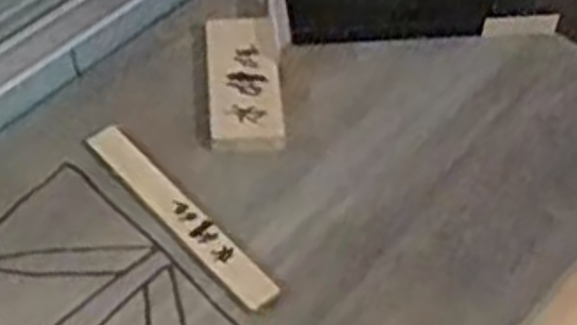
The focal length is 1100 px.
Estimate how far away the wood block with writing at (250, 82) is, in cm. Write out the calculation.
Edge pixels: (242, 17), (250, 148)
Physical span ≈ 9.6 cm
Apparent span = √((250 - 242)² + (148 - 17)²) = 131 px
Distance = focal length · physical span / apparent span = 1100 · 9.6 / 131 = 80.6 cm
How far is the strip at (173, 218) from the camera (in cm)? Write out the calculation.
Edge pixels: (97, 133), (269, 305)
Physical span ≈ 16.0 cm
Apparent span = √((269 - 97)² + (305 - 133)²) = 243 px
Distance = focal length · physical span / apparent span = 1100 · 16.0 / 243 = 72.4 cm
